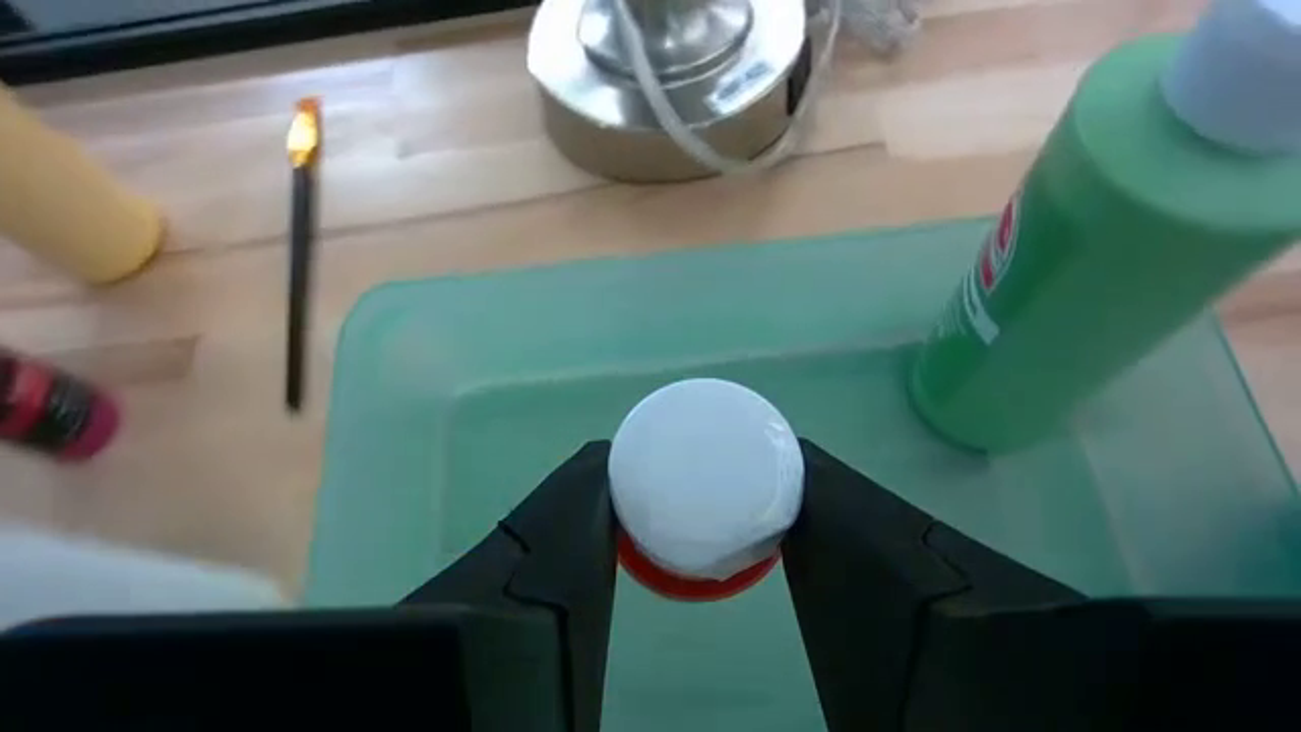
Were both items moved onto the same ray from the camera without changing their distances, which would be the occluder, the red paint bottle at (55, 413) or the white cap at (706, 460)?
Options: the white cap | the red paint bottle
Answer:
the white cap
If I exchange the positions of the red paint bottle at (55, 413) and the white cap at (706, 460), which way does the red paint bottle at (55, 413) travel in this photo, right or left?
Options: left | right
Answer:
right
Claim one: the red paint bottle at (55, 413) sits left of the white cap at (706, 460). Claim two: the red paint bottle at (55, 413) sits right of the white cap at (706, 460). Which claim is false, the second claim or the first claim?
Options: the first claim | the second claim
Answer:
the second claim
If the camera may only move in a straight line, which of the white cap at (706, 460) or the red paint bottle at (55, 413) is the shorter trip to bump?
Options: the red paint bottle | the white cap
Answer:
the white cap
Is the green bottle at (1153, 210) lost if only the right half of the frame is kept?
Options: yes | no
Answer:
no
